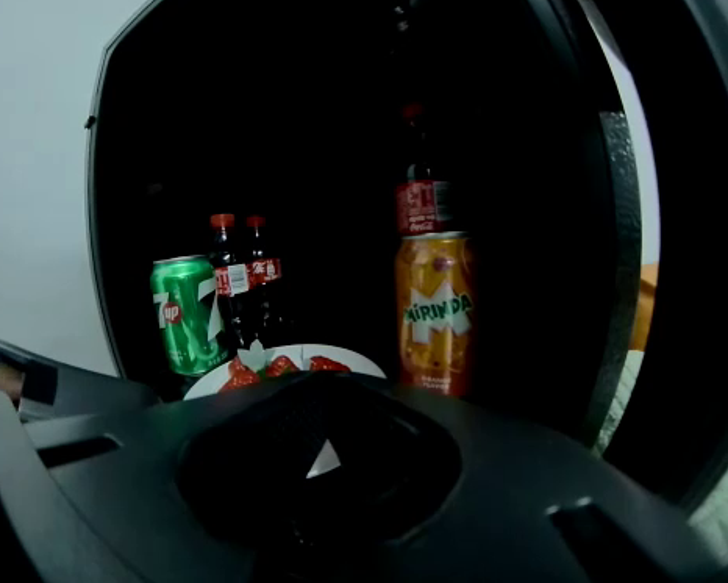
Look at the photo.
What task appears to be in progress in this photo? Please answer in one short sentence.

A gripper appears to be reaching into a dark compartment to place or retrieve an item.

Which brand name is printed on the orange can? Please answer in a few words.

Mirinda

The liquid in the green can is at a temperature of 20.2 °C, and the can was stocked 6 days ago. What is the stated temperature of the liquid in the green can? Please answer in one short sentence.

The liquid in the green can is at 20.2 °C.

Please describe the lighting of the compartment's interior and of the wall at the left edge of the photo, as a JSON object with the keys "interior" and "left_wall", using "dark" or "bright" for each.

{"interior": "dark", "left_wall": "bright"}

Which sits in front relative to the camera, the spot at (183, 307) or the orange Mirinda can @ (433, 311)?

orange Mirinda can @ (433, 311)

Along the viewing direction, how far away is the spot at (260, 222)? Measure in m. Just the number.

0.285

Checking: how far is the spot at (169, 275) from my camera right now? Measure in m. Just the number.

0.165

